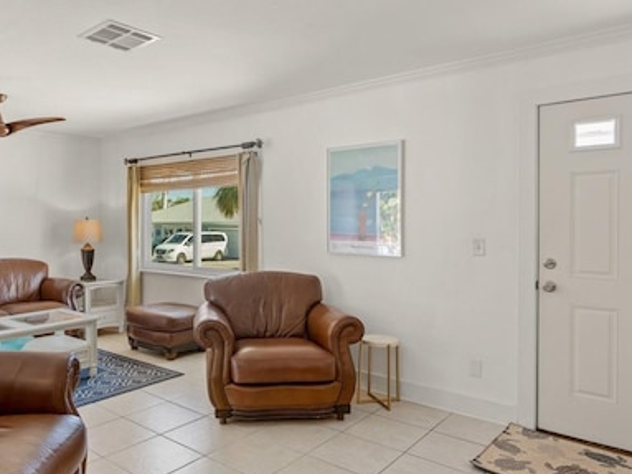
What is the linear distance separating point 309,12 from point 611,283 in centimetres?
235

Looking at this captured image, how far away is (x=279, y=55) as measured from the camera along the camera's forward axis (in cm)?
320

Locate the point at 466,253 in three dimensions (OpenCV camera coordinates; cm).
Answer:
(101, 11, 361)

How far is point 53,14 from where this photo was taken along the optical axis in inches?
93.0

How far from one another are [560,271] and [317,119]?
2126 millimetres

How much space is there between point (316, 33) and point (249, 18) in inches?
17.6

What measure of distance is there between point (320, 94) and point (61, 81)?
2.11m

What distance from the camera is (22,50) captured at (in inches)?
111

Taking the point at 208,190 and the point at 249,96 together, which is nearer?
the point at 249,96

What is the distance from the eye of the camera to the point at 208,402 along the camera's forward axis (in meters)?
3.57

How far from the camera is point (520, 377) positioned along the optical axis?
11.2 feet

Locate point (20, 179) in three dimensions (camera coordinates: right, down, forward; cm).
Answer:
(-348, -68, 523)

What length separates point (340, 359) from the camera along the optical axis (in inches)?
131

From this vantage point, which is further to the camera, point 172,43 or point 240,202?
point 240,202

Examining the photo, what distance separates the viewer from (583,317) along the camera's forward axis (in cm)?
327

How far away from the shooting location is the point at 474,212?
11.7 ft

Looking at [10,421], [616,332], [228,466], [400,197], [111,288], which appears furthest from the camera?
[111,288]

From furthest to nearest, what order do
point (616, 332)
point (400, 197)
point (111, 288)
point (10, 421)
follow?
point (111, 288) → point (400, 197) → point (616, 332) → point (10, 421)

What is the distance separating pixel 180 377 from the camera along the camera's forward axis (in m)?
4.12

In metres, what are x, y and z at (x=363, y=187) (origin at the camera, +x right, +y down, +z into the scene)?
(0.35, -0.40, 3.98)

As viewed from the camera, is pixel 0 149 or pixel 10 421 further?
pixel 0 149

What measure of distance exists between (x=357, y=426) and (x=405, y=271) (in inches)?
47.0

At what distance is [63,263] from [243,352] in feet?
12.1
